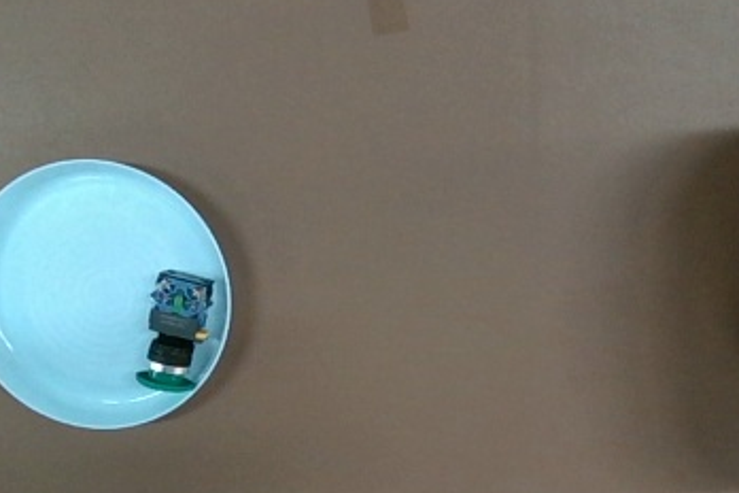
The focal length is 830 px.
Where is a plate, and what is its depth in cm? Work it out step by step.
Position in the image: (69, 249)
Edge pixels: (94, 160), (94, 428)
Span in the image = 428 - 160 = 268 px
Physical span ≈ 18.5 cm
Depth = focal length × physical span / span in the image = 830 × 18.5 / 268 = 57.3 cm
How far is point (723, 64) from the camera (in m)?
0.543
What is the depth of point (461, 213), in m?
0.563
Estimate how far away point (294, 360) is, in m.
0.582
